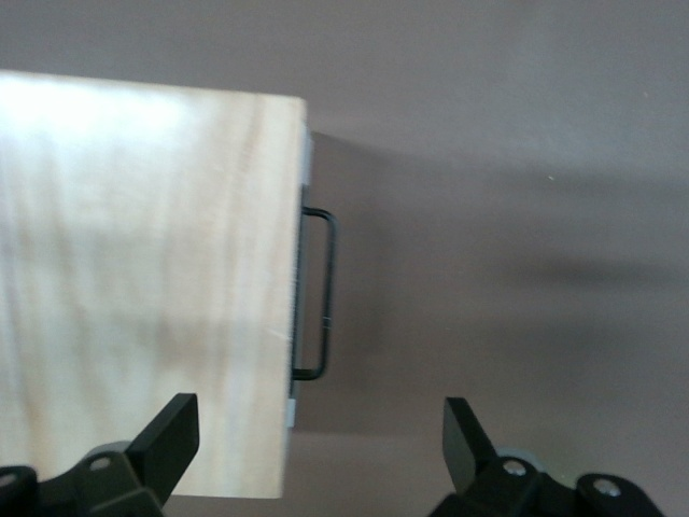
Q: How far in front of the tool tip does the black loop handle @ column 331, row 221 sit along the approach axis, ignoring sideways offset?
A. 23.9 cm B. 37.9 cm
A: B
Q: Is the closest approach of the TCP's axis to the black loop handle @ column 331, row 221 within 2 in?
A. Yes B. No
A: B
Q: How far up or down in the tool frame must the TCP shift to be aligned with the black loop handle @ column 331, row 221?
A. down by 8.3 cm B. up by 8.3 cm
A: B
